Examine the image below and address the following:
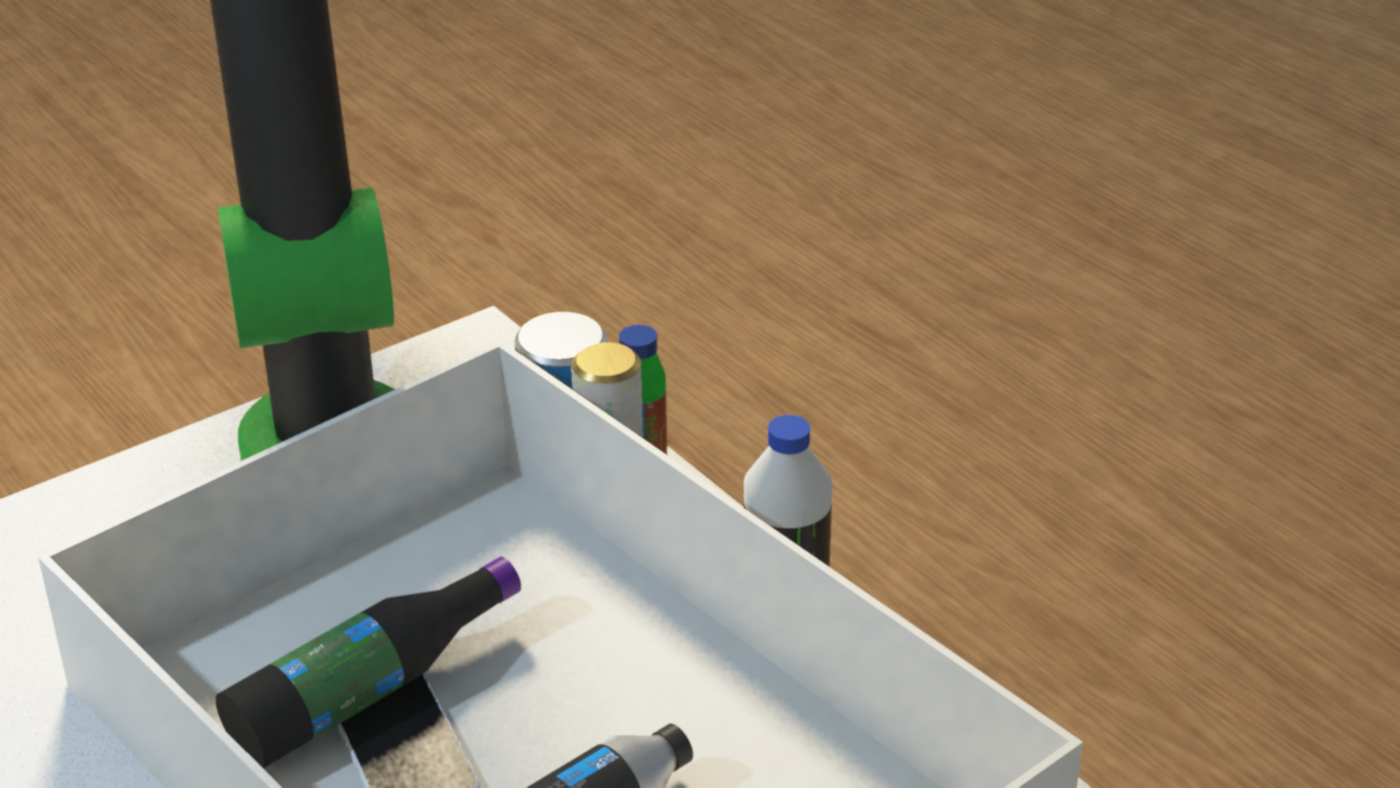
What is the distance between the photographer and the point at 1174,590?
3.064 meters

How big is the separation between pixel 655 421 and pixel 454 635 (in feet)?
0.895

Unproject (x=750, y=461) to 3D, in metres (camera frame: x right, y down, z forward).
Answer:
(0.075, 0.100, 3.310)

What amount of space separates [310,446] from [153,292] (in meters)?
2.130

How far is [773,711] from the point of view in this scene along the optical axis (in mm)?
1588

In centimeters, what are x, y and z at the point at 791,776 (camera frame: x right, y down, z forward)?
(6.3, 26.2, 153.5)

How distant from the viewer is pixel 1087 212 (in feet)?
12.754

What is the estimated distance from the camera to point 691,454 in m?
3.325

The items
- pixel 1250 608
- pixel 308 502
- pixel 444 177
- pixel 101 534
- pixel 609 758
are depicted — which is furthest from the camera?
pixel 444 177

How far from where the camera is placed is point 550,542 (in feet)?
5.724

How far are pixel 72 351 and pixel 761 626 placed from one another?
221.3 cm

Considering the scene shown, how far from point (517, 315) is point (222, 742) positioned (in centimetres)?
225.9

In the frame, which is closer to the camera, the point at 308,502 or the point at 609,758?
the point at 609,758

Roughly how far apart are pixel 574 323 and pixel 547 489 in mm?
135

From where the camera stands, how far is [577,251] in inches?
149.43

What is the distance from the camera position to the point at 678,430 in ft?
11.072

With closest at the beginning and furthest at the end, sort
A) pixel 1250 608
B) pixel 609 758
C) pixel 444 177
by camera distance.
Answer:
pixel 609 758, pixel 1250 608, pixel 444 177

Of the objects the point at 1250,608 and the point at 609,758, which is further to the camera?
the point at 1250,608

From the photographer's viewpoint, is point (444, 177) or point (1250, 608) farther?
point (444, 177)

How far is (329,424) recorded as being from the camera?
5.496 ft

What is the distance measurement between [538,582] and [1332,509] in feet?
5.967

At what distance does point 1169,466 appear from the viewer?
329.2 cm

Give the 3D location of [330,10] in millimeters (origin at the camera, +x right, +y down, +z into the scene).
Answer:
(-752, -781, 4565)
